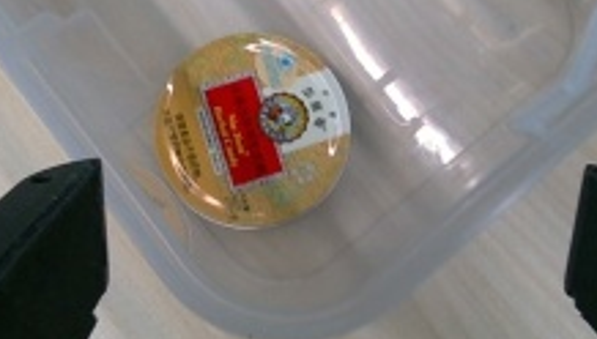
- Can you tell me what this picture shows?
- A round gold tin with a red label lies in a clear plastic container on a pale surface, with dark gripper fingers at the left and right edges.
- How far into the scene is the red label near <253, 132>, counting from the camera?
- 20.9 cm
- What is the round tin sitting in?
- A clear plastic container
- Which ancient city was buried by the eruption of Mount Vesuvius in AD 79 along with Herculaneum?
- Pompeii
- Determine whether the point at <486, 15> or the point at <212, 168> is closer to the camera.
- The point at <212, 168>
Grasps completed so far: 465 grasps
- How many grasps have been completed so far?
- 465 grasps have been completed so far.
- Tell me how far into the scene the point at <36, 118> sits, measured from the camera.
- 23.2 cm
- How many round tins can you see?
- There is one round tin.
